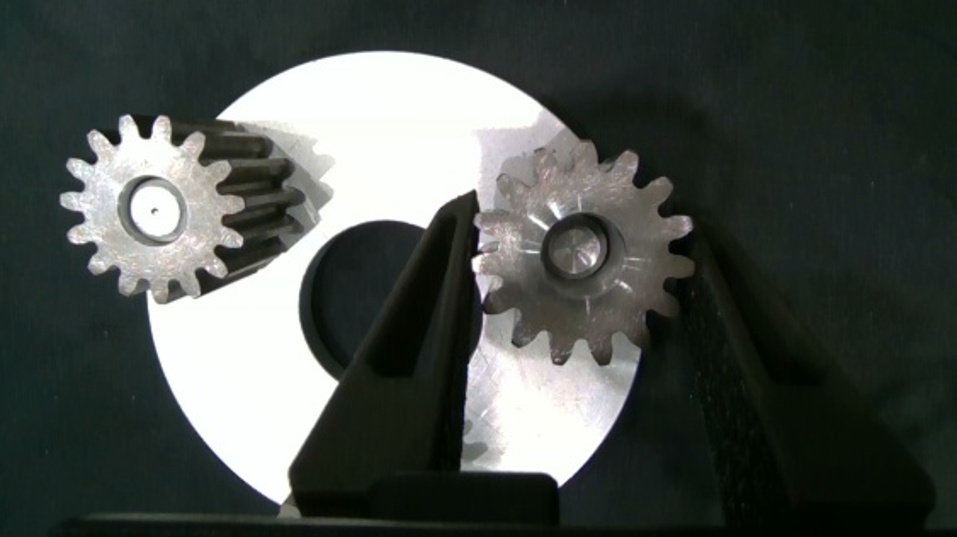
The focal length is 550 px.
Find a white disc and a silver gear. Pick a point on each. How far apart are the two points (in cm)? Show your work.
White disc: pixel (400, 126), depth ~ 13.6 cm
Silver gear: pixel (578, 257), depth ~ 10.8 cm
Gap in the image plane ~ 5.1 cm
Depth gap = 13.6 - 10.8 = 2.8 cm
Distance = sqrt(gap in the image plane**2 + depth gap**2) = sqrt(5.1**2 + 2.8**2) = 5.8 cm
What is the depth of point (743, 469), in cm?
7.8
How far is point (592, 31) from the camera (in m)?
0.138
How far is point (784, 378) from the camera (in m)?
0.083
